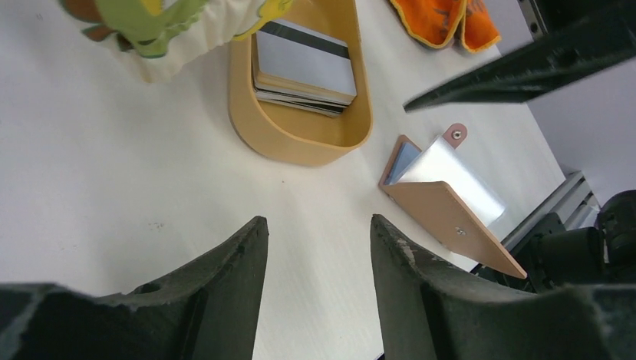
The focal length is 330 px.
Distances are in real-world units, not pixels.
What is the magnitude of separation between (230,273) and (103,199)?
132 mm

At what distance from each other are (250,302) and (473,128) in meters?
0.407

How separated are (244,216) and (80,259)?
9.0cm

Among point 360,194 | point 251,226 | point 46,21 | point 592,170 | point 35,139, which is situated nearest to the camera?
point 251,226

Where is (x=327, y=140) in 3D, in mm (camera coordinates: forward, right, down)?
(276, 8, -33)

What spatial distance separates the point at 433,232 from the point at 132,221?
243 millimetres

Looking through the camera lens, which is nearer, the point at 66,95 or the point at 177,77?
the point at 66,95

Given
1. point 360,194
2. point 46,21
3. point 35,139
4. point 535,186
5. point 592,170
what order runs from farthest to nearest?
point 592,170 > point 535,186 > point 360,194 > point 46,21 > point 35,139

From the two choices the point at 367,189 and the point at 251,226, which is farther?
the point at 367,189

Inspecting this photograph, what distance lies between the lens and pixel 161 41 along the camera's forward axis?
0.123 metres

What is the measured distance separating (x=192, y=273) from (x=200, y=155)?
0.478ft

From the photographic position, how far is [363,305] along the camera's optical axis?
0.245 meters

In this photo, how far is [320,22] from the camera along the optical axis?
12.28 inches

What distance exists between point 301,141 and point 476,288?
15.8cm

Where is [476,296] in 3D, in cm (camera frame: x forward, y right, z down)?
(6.1, 2.9, 2.2)

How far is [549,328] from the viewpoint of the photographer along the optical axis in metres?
0.037

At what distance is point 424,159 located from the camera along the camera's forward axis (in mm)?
290

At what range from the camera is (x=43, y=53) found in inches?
7.38

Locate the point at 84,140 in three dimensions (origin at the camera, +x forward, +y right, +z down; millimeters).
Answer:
(184, -129, -22)

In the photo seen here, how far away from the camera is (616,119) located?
546 millimetres

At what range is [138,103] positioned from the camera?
8.13 inches

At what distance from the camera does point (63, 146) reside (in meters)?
0.177

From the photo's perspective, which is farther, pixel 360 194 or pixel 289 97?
pixel 360 194
